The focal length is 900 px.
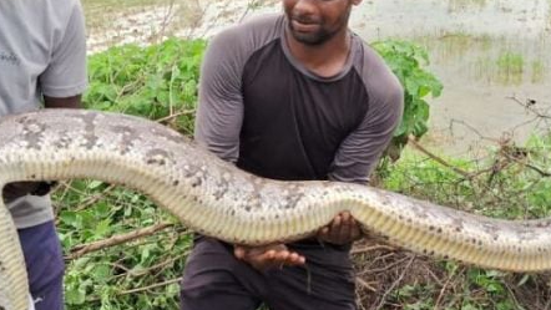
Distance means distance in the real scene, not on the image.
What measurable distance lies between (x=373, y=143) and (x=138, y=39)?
1022cm

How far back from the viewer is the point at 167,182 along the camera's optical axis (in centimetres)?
319

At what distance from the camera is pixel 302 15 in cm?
330

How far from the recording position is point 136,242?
547cm

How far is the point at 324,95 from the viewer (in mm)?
3443

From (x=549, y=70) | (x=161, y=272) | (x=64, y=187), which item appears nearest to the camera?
(x=161, y=272)

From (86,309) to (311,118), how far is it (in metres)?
2.26

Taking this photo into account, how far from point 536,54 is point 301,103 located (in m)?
10.6

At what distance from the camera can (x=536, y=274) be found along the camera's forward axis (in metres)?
5.04

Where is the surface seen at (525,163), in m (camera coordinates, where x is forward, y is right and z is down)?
(5.54, 1.55, 0.05)

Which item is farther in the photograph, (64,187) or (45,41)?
(64,187)

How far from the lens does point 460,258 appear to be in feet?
11.8

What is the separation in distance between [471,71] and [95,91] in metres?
6.50

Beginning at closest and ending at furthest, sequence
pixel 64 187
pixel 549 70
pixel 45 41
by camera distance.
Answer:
pixel 45 41
pixel 64 187
pixel 549 70

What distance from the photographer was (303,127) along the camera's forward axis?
3.51 meters

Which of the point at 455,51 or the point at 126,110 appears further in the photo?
the point at 455,51

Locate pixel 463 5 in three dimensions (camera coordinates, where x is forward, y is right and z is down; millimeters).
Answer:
(17829, 3734, -2977)

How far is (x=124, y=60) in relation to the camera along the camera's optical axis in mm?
7694

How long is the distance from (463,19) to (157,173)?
13828mm

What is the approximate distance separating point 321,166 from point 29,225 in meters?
1.14

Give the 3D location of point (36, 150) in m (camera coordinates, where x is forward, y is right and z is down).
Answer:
(2.94, -0.77, -0.02)

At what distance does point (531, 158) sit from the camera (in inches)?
229
